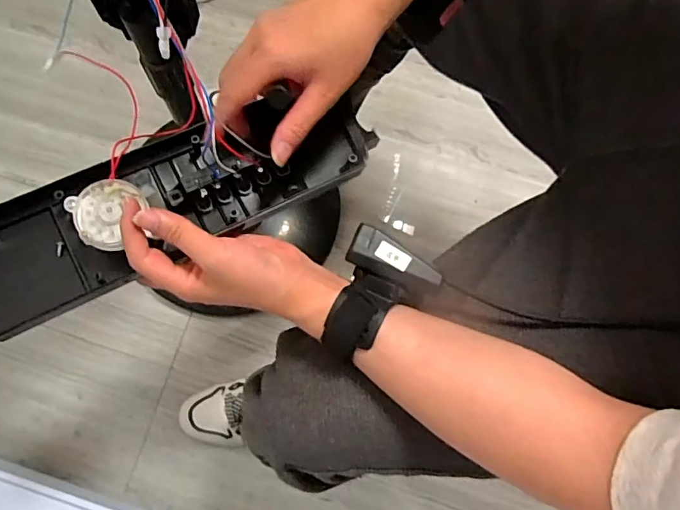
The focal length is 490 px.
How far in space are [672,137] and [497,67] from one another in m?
0.142

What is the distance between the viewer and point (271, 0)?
1028mm

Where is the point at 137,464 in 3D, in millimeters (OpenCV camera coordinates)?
(-350, 361, 815)

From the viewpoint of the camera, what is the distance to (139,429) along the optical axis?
825 mm

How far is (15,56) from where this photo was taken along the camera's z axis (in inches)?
37.95

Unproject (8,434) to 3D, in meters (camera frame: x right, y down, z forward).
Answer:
(-0.569, 0.309, 0.795)

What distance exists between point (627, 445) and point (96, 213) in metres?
0.355

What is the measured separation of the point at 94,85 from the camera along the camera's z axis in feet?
3.272

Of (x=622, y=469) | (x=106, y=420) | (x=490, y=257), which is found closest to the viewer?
(x=622, y=469)

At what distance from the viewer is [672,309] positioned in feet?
1.141

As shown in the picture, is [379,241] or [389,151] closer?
[379,241]

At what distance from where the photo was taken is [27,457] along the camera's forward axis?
2.573 feet

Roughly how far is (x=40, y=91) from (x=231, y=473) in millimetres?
832

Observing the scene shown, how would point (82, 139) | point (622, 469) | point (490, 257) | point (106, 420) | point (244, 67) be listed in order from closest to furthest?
point (622, 469) < point (244, 67) < point (490, 257) < point (106, 420) < point (82, 139)

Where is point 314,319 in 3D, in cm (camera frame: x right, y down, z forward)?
(-1.8, 4.5, 33.8)

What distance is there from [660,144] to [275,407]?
354 mm

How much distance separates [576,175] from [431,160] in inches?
22.80

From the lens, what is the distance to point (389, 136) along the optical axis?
0.976m

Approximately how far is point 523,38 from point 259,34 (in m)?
0.235

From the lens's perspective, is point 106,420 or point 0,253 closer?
point 0,253

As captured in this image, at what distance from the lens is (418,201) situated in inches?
37.09

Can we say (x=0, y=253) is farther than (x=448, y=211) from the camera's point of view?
No

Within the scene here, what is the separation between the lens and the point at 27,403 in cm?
82.7
